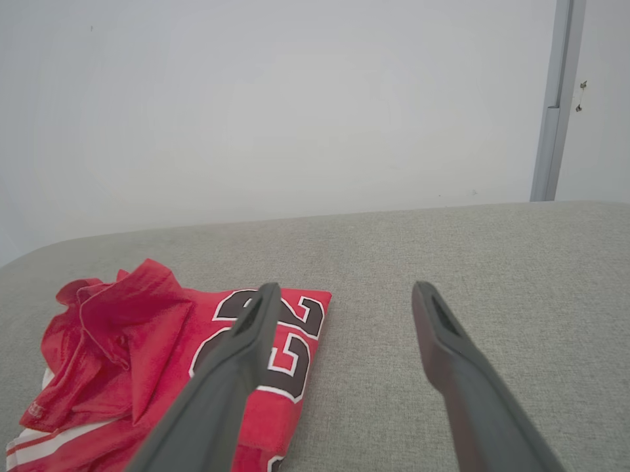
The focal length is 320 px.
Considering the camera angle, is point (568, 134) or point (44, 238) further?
point (44, 238)

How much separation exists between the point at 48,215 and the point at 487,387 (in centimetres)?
109.0

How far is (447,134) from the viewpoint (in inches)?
22.53

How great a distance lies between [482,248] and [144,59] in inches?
25.89

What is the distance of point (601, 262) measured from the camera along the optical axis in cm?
28.9

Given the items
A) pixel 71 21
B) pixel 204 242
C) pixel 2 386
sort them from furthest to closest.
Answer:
pixel 71 21 → pixel 204 242 → pixel 2 386

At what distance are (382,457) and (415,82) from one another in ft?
1.787

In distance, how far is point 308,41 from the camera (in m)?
0.541

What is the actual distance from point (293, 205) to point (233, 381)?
2.109 feet

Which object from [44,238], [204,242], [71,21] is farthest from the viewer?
[44,238]

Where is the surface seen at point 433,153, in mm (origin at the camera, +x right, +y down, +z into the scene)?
(221, -154, 594)

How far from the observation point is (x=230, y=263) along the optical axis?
397 mm

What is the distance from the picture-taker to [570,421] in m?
0.178

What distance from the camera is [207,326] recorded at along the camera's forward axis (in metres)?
0.236

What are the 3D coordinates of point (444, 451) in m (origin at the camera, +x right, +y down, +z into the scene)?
(0.075, 0.125, 0.183)

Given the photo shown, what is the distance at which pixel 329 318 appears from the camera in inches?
11.25

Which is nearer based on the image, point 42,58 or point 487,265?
point 487,265

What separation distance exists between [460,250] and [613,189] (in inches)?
20.74

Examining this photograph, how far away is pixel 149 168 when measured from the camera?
0.736 metres

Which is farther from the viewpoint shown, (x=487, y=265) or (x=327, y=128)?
(x=327, y=128)

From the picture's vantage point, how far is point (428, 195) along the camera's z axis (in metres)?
0.634

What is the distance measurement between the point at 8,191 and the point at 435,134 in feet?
3.426

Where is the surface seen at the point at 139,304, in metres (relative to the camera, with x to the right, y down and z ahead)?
(-0.123, 0.048, 0.238)
